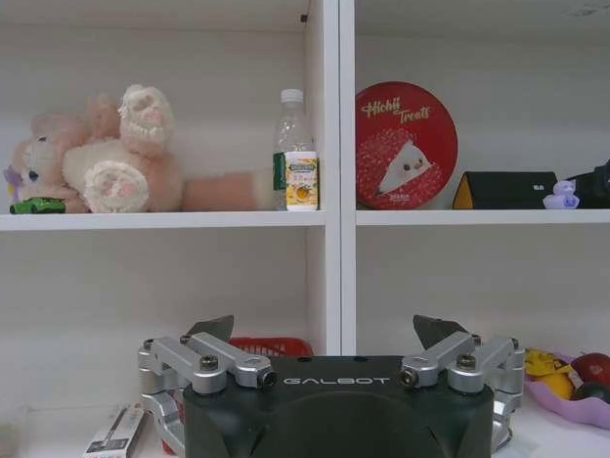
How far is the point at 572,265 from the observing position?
2.528ft

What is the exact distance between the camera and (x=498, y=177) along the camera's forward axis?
0.654 metres

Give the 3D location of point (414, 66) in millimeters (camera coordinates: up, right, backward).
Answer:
(304, 205, -720)

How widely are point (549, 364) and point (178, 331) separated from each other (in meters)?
0.663

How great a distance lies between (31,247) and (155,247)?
0.692 feet

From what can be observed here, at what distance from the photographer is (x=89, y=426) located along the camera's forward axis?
61.8 cm

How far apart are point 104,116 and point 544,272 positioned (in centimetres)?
84.8

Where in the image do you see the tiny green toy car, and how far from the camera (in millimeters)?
(35, 204), 497 millimeters

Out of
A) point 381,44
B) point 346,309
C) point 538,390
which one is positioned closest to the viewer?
point 346,309

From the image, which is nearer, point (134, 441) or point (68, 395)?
point (134, 441)

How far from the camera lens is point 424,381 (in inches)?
5.31

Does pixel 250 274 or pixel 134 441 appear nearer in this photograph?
pixel 134 441

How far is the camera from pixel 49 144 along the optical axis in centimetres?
57.4

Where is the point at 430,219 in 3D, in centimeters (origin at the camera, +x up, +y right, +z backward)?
(1.2, 15.9, -48.7)

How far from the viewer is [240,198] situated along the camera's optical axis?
633 mm

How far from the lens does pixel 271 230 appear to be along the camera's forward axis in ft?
2.316

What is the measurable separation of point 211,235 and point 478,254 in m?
0.512

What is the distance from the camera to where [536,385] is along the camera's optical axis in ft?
2.080
